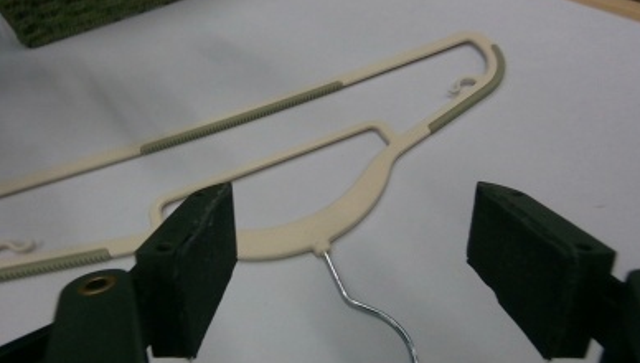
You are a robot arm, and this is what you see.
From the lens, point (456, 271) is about 17.2 cm away.
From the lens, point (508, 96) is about 25.5 cm away.
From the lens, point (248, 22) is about 34.8 cm away.
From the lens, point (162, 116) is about 26.0 cm away.
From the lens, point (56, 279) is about 17.8 cm away.
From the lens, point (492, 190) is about 9.2 cm away.
